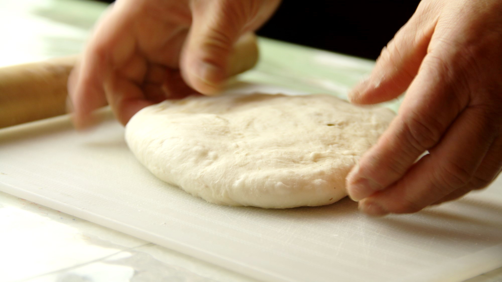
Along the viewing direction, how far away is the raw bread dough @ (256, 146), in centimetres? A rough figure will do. 35
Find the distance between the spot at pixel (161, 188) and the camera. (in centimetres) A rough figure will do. 35
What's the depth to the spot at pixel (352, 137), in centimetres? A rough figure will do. 37
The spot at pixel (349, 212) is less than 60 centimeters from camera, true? Yes.
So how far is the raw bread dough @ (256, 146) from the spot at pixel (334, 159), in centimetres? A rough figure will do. 4
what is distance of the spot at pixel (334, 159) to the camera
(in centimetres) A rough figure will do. 34
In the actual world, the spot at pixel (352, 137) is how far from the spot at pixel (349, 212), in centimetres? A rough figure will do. 6
